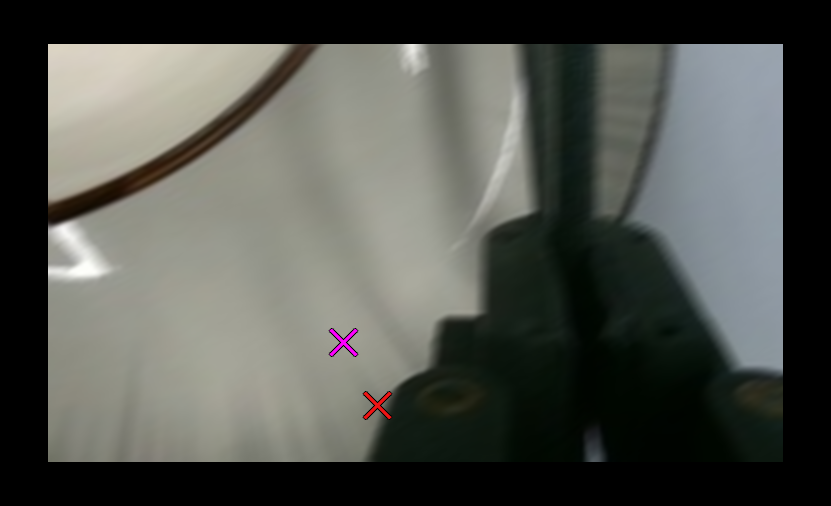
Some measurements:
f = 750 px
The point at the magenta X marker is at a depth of 15.6 cm.
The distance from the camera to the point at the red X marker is 14.9 cm.
